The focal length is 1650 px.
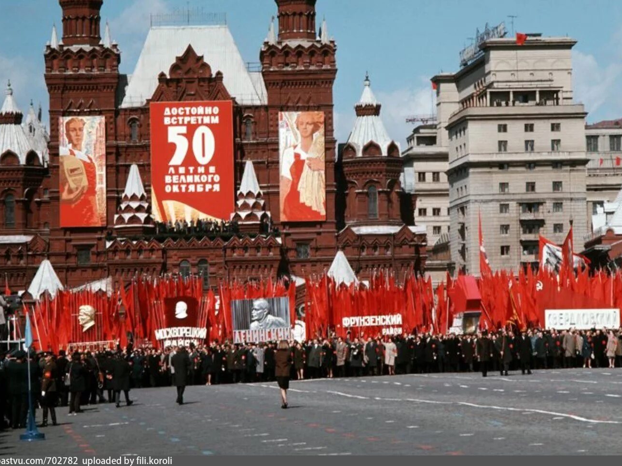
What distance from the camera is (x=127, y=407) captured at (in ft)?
146

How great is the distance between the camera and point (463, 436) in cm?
2709

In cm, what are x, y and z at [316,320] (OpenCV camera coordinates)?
(22, 389, 7294)

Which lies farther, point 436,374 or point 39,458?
point 436,374

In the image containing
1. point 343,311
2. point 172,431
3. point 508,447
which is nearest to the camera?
point 508,447

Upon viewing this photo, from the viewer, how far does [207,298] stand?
7525 centimetres

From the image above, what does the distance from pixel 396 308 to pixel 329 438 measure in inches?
1712

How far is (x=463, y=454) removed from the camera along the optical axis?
23904mm

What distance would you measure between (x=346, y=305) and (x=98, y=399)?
22731 millimetres

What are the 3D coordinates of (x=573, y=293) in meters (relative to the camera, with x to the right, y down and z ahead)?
(10.91, 2.50, 68.61)

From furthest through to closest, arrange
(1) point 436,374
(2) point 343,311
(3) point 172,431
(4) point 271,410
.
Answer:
(2) point 343,311, (1) point 436,374, (4) point 271,410, (3) point 172,431

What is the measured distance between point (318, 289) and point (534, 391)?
1316 inches

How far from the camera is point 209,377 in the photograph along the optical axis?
62.2m

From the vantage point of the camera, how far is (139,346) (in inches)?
2749

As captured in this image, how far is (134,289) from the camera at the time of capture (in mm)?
72008

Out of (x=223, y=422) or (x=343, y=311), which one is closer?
(x=223, y=422)

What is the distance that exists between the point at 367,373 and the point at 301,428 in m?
34.2

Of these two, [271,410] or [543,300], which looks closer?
[271,410]

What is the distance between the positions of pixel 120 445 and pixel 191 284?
152ft

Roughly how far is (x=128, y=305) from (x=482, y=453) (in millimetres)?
50307

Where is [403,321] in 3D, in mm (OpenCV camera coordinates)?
(3972, 3827, 71058)

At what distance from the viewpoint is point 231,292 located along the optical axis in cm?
7769

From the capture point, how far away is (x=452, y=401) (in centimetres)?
3803
